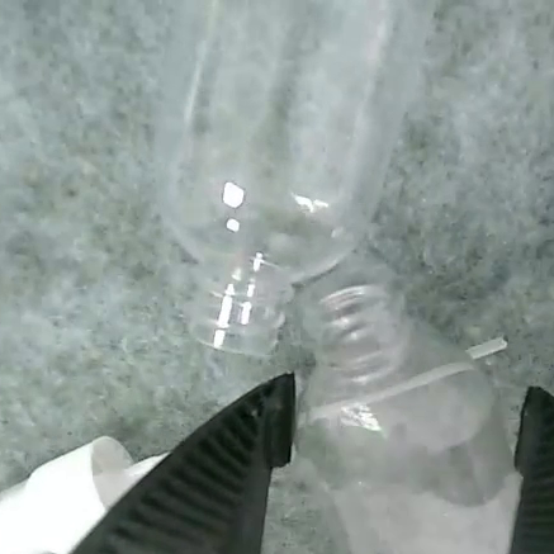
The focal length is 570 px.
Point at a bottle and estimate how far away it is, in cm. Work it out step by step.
Position in the image: (288, 91)
Opposite edges: (158, 135), (379, 187)
Size in pixels = √((379 − 158)² + (187 − 135)²) = 227 px
Actual size ≈ 5.0 cm
Distance = focal length × actual size / size in pixels = 570 × 5.0 / 227 = 12.6 cm
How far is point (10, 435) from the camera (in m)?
0.14
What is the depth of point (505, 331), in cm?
14.1
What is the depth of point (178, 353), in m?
0.14
